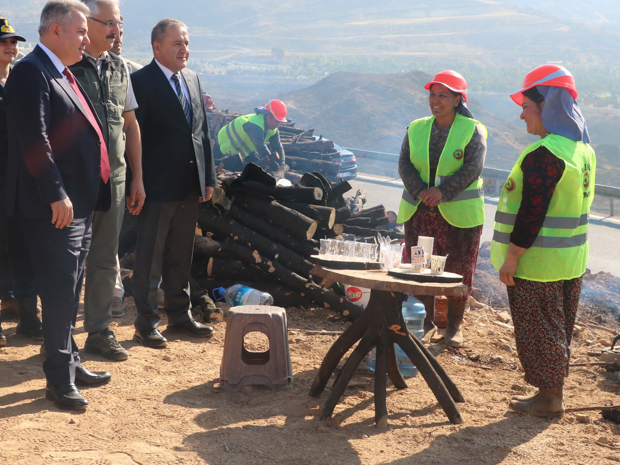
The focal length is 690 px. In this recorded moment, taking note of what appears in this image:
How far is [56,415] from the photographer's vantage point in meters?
4.19

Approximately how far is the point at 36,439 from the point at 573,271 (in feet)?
11.2

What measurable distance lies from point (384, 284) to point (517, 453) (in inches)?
51.8

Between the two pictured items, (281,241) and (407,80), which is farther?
(407,80)

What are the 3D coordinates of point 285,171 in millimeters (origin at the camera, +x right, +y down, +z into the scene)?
(-462, -1171, 13192)

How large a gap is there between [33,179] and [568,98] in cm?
331

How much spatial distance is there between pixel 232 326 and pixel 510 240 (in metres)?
2.00

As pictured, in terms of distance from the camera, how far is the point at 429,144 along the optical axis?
6.08 m

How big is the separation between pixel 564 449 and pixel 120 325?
3.80 m

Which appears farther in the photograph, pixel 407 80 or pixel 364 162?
pixel 407 80

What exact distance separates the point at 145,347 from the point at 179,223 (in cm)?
104

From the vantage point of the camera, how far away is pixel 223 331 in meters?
6.24

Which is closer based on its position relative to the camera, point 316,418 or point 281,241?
point 316,418

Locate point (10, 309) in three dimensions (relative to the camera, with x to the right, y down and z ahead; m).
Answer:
(-2.57, 0.66, 6.05)

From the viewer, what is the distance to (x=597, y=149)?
40573mm

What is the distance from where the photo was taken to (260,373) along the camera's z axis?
16.4 ft

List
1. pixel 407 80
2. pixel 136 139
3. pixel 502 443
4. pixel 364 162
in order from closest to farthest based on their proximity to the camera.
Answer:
pixel 502 443
pixel 136 139
pixel 364 162
pixel 407 80

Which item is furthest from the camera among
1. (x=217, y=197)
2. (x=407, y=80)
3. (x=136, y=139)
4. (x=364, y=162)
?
(x=407, y=80)

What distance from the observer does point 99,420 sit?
4.20m

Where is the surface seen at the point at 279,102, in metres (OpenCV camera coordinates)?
(-0.56, -2.46, 12.98)

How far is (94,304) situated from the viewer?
16.9ft

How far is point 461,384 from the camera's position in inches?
212

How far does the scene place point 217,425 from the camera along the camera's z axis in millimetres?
4327
